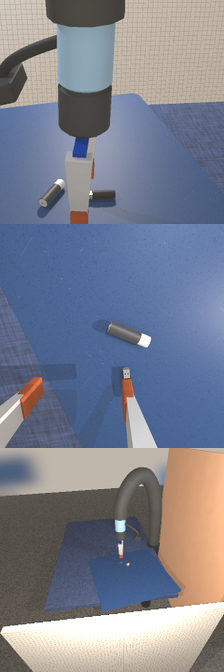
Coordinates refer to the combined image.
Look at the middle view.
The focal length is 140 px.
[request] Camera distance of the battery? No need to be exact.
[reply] 16 centimetres
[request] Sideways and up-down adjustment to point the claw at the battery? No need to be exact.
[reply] 5 centimetres to the right / 5 centimetres up
